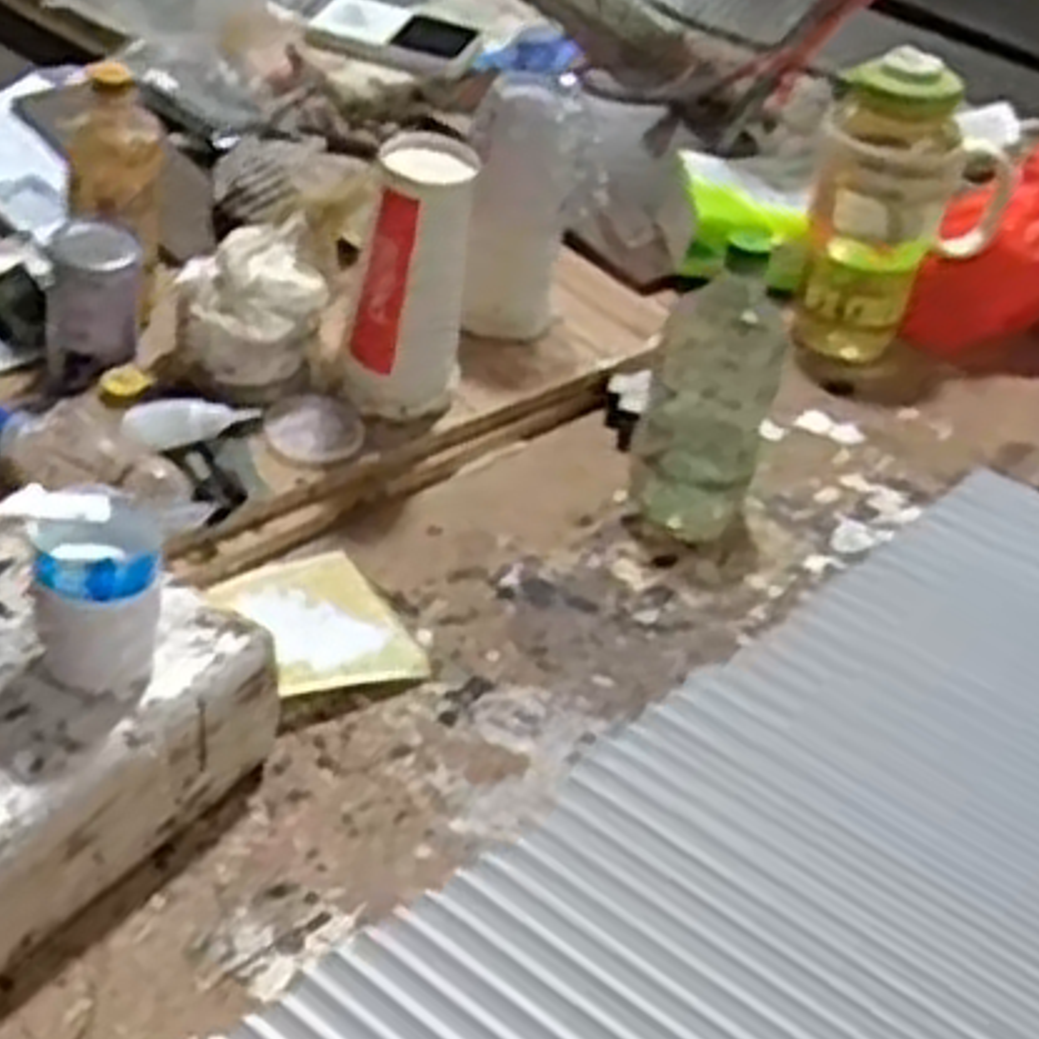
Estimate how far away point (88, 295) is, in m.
1.098
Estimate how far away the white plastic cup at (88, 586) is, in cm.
80.6
